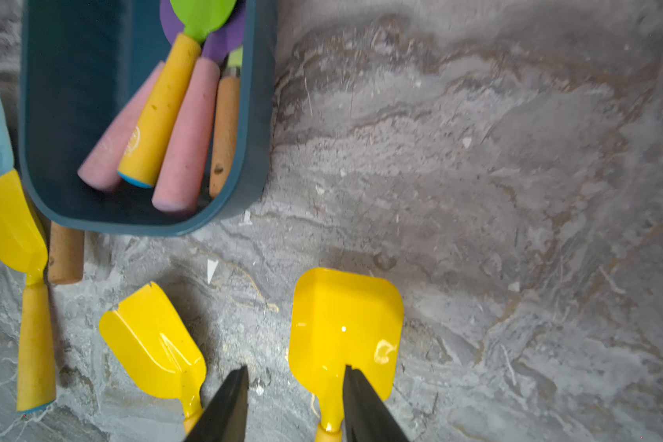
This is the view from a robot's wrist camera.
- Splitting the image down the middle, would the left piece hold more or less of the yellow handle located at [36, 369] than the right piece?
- More.
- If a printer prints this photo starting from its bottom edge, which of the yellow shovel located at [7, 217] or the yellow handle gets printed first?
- The yellow handle.
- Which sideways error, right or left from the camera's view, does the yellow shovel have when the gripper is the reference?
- Left.
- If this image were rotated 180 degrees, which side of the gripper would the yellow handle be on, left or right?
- Right.
